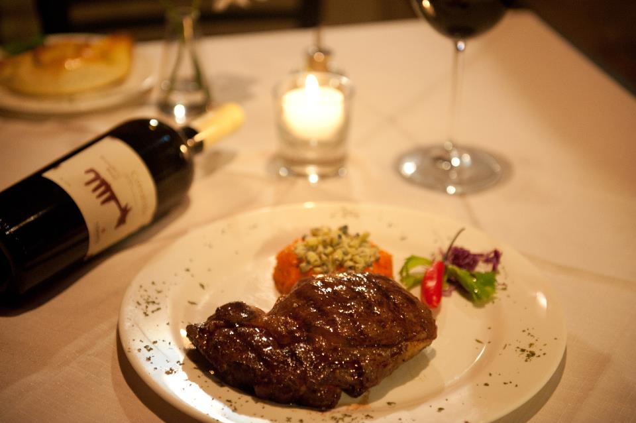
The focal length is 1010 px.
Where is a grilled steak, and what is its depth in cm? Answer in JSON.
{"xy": [317, 339], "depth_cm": 60.1}
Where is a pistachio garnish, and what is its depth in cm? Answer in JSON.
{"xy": [335, 250], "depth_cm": 68.9}
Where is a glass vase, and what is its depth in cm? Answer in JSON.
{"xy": [183, 67], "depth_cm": 95.2}
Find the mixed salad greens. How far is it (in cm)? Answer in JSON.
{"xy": [452, 274], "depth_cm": 69.5}
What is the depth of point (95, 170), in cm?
70.5
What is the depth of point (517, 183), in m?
0.848
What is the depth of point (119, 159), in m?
0.720
